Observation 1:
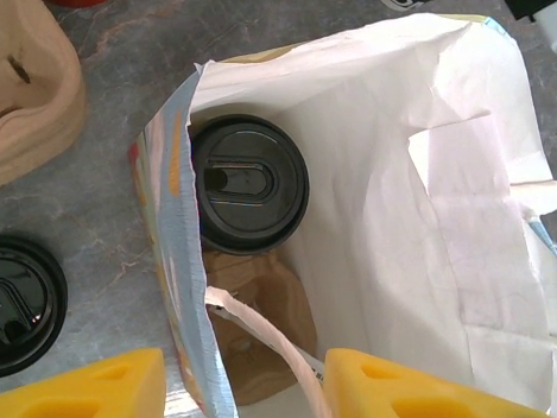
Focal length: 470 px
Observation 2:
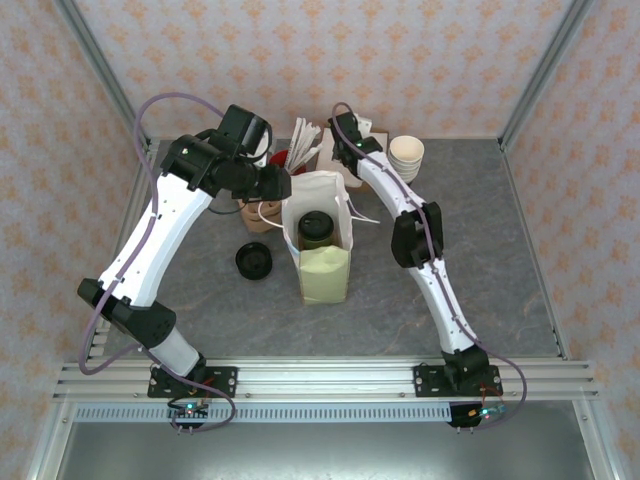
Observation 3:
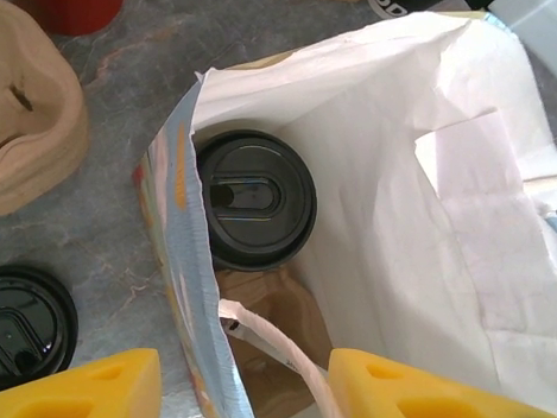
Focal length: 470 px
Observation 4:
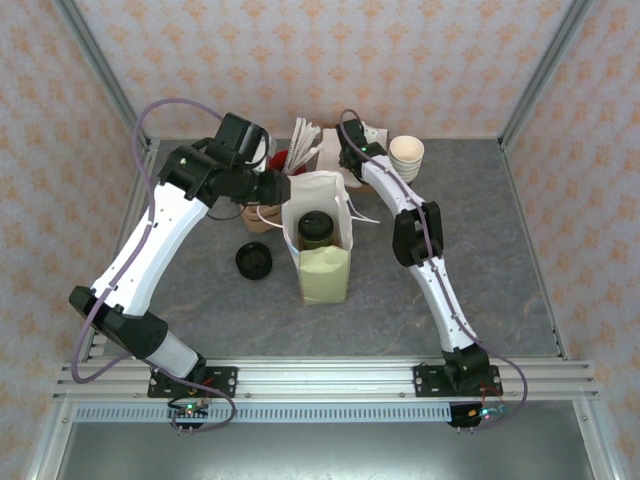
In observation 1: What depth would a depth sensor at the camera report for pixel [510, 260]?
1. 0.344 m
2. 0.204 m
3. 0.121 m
2.
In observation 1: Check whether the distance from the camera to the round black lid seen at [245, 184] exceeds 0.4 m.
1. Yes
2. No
2.
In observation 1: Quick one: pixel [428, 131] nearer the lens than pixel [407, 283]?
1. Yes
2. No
1.
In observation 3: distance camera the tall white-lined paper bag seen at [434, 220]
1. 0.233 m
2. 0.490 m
1.
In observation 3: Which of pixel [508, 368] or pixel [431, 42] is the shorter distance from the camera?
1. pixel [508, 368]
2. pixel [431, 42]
2.
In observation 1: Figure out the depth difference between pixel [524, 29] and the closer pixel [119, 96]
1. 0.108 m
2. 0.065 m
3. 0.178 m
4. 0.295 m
3.
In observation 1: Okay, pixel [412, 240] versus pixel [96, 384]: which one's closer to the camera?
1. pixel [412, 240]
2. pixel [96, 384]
2.
